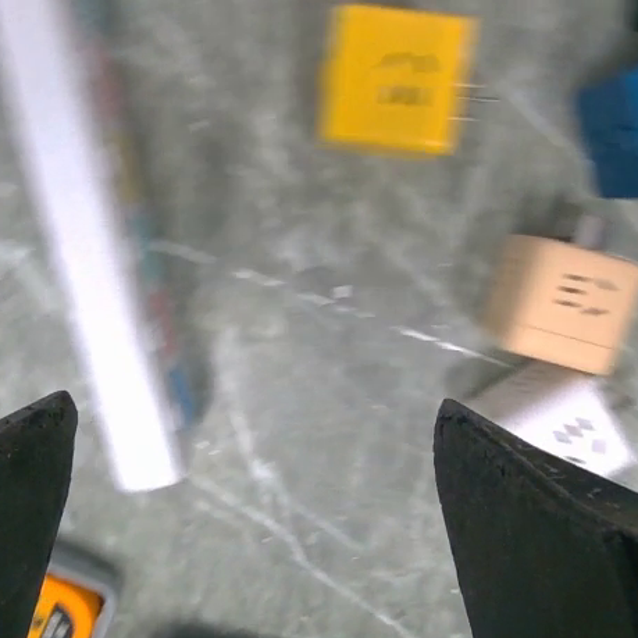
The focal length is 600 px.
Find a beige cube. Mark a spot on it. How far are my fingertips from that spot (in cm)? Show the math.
Where the fingertips would meet: pixel (254, 408), depth ≈ 14.9 cm
Beige cube: pixel (565, 298), depth ≈ 28.6 cm
Ahead = object depth − fingertip depth = 28.6 − 14.9 = 13.7 cm
Right of the fingertips ≈ 14.3 cm
Down from the fingertips ≈ -3.6 cm
Total distance = √(ahead² + right² + down²) = √(13.7² + 14.3² + (-3.6)²) = 20.1 cm
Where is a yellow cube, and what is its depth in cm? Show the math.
Pixel: (396, 66)
Opposite edges: (325, 70), (456, 87)
Apparent size = √((456 − 325)² + (87 − 70)²) = 132 px
Actual size ≈ 5.9 cm
Depth = focal length × actual size ÷ apparent size = 600 × 5.9 ÷ 132 = 26.8 cm
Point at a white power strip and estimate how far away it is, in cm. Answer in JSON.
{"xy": [544, 403], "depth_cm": 30.0}
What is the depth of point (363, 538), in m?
0.379
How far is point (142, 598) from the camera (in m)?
0.393
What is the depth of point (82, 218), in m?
0.264
